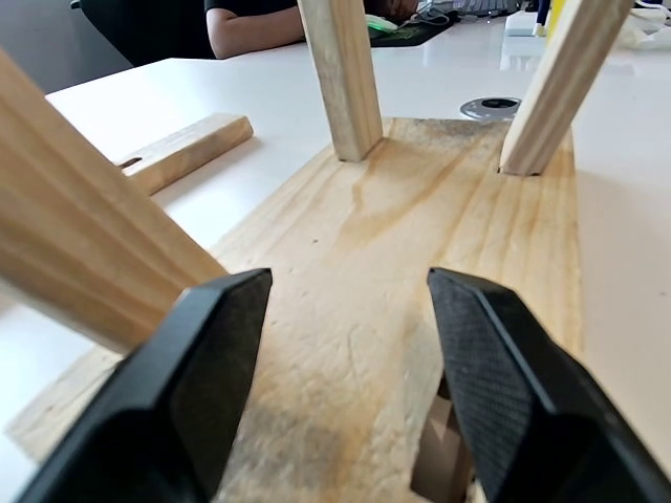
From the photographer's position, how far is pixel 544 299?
4.47 inches

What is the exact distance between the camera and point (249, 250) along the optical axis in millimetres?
151

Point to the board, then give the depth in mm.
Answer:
[398,241], 144 mm

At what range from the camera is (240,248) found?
153mm

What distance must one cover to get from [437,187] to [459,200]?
0.055 ft

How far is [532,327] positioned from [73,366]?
0.146m

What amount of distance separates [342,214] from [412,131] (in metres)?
0.110

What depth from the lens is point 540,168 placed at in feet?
0.549

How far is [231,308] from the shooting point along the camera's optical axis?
7.1cm

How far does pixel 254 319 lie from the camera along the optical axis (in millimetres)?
86

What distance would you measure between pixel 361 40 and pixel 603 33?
112mm

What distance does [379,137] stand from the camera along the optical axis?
21.7 cm

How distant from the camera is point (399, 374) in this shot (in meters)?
0.098

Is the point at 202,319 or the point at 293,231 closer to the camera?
the point at 202,319

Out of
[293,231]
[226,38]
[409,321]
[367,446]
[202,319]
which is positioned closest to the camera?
[202,319]

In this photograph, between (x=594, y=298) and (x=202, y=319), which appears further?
(x=594, y=298)

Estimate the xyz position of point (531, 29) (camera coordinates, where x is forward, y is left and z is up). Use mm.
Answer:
(459, -277, 345)

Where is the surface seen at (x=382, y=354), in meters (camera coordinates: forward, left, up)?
(0.103, -0.014, -0.028)
